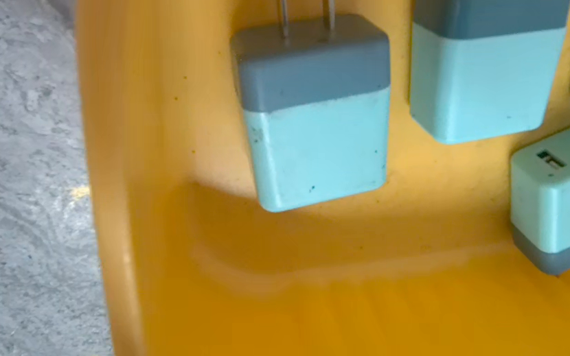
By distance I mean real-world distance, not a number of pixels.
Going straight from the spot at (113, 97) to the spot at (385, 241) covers fourteen centimetres.
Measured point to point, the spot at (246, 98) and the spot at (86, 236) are eight centimetres apart.
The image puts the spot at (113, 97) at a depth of seven centimetres.
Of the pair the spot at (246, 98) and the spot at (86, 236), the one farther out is the spot at (86, 236).
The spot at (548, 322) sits eighteen centimetres from the camera.
